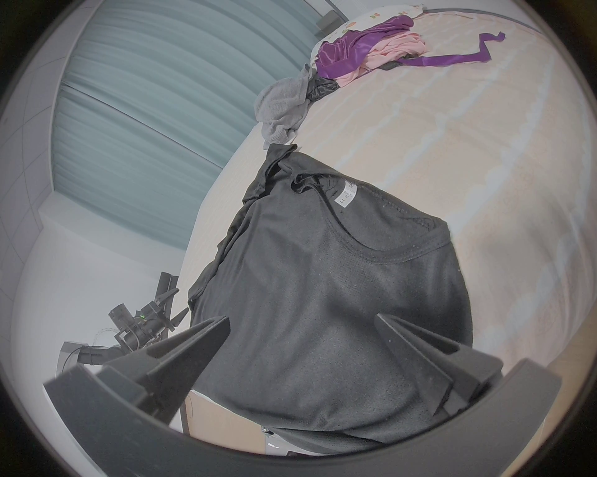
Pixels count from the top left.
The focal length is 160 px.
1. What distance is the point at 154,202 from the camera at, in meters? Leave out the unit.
1.583
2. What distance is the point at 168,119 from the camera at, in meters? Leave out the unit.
0.999
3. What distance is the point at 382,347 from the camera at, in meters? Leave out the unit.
0.089
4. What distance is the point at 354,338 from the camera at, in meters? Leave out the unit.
0.106
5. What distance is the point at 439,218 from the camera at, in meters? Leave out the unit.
0.097
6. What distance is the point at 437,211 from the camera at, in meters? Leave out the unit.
0.100
